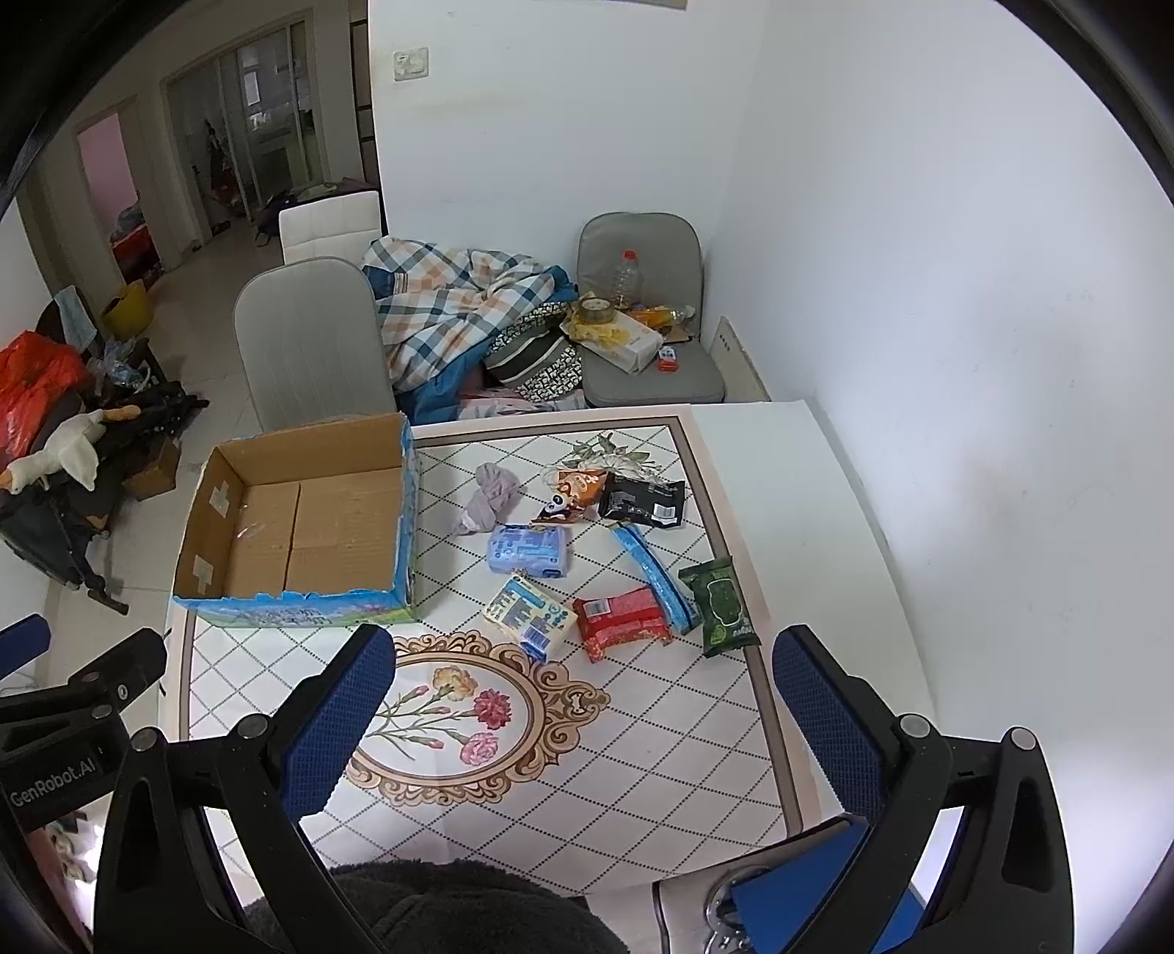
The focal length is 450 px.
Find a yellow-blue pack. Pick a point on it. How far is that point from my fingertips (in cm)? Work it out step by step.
Where the fingertips would meet: pixel (585, 623), depth ~ 12.9 cm
Yellow-blue pack: pixel (533, 617), depth ~ 49.3 cm
Ahead = object depth - fingertip depth = 49.3 - 12.9 = 36.4 cm
Right of the fingertips ~ -5.6 cm
Down from the fingertips ~ 9.7 cm
Total distance = sqrt(ahead**2 + right**2 + down**2) = sqrt(36.4**2 + (-5.6)**2 + 9.7**2) = 38.1 cm
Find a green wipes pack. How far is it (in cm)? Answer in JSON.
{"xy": [723, 606], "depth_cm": 51.7}
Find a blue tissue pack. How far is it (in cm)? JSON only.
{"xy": [529, 551], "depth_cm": 54.4}
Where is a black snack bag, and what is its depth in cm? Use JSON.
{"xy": [643, 503], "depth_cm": 61.5}
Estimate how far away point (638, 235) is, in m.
1.139
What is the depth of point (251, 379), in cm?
86.7
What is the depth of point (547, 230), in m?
1.141
